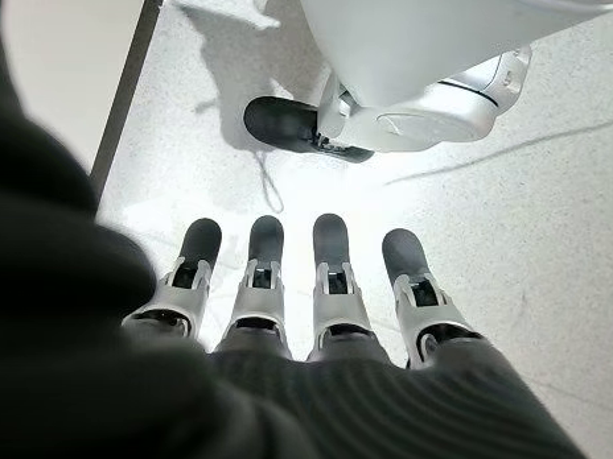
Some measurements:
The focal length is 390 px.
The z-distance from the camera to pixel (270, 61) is 49.7cm.
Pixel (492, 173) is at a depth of 52.6cm.
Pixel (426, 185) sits 52.3cm from the camera.
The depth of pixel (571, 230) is 53.6cm.
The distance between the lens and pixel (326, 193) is 51.9cm.
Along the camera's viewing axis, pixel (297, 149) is 49.2cm out.
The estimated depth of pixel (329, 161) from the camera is 51.5cm.
